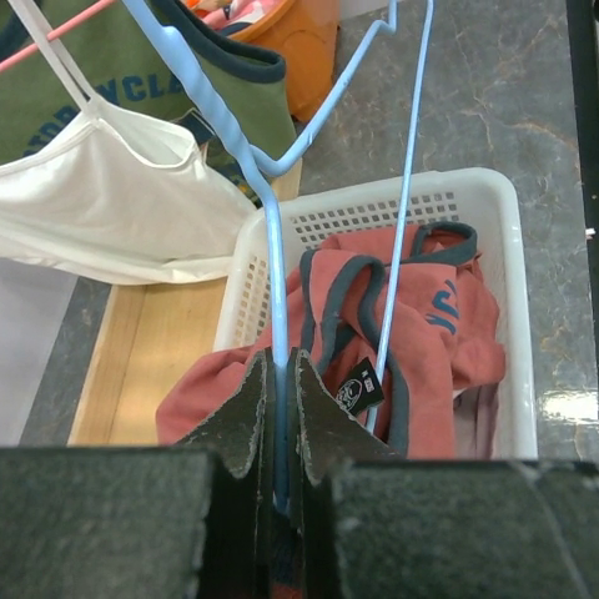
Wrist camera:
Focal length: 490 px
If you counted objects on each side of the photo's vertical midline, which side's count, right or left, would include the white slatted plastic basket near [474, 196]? right
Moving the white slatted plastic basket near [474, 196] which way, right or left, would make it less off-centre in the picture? left
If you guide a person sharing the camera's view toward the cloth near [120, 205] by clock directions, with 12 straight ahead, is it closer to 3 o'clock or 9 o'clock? 9 o'clock
